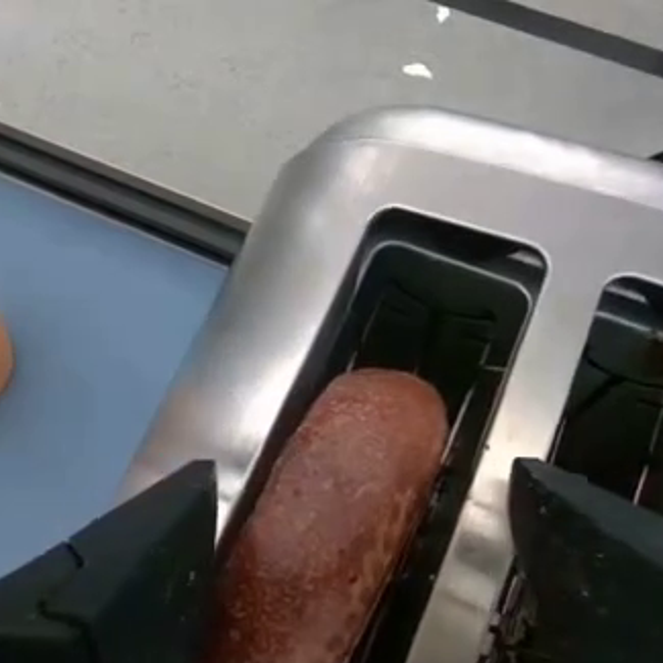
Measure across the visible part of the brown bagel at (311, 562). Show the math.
Real span ≈ 2.4 cm
Edges: (240, 526), (381, 597)
Apparent span = √((381 - 240)² + (597 - 526)²) = 158 px
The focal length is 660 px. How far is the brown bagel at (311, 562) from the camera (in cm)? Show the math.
Depth = focal length × real span / apparent span = 660 × 2.4 / 158 = 10.0 cm
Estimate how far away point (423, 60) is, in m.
1.37
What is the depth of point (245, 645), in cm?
9.4
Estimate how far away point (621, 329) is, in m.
0.12
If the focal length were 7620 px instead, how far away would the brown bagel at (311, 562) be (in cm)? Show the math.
Depth = focal length × real span / apparent span = 7620 × 2.4 / 158 = 115.7 cm
